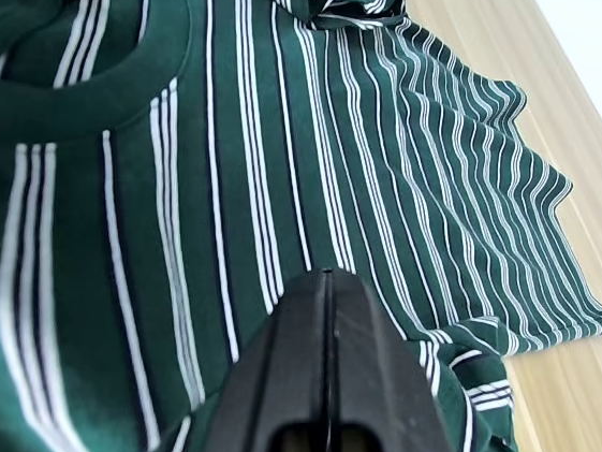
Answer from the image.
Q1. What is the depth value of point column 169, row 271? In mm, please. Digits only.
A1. 107

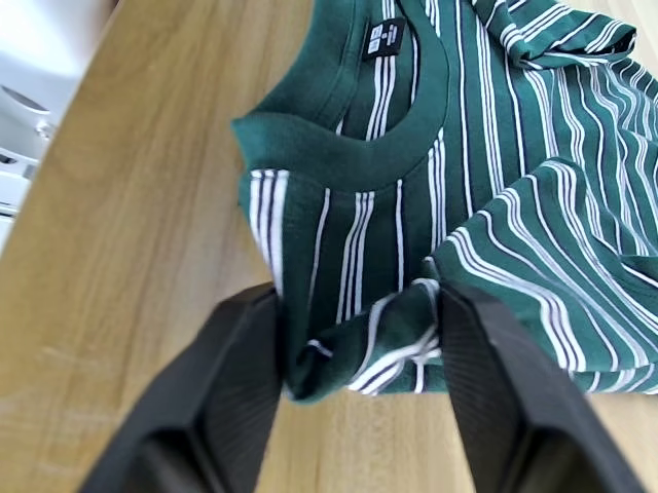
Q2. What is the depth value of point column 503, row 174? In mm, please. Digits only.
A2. 164

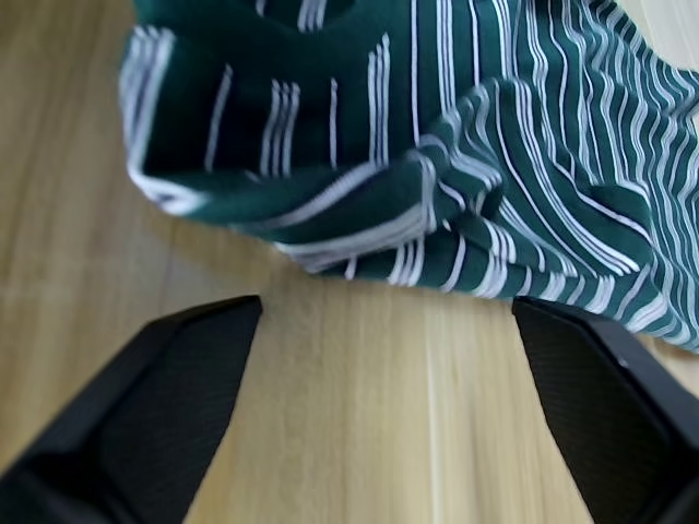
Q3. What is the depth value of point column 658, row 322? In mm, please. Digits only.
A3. 182

